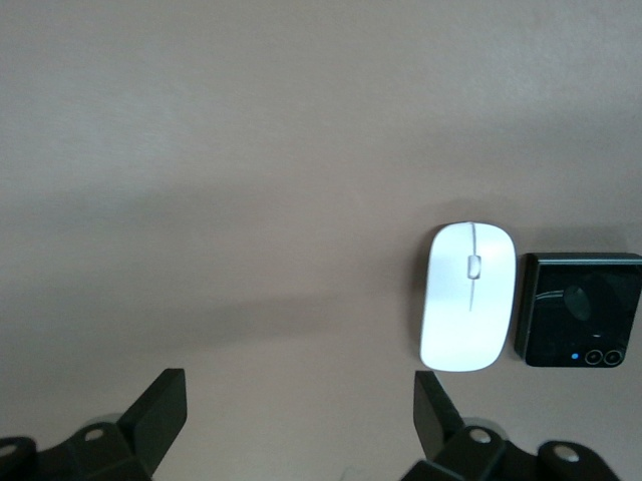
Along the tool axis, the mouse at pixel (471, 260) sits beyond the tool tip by 0.093 m.
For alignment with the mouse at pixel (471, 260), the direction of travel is right.
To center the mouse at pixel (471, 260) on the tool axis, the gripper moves 0.107 m right and 0.044 m up.
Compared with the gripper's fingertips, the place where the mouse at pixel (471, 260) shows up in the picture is higher.
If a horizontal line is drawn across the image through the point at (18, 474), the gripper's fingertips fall above it.
